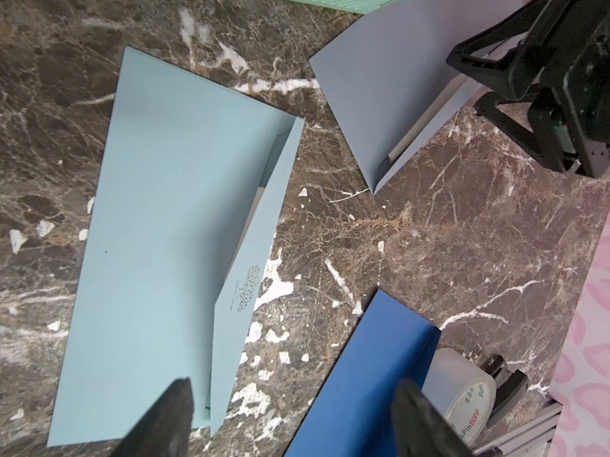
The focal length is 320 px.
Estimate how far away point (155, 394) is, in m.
0.21
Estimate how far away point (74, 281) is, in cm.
17.7
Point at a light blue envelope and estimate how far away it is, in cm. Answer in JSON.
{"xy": [200, 153], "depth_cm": 19.1}
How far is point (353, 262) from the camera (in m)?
0.27
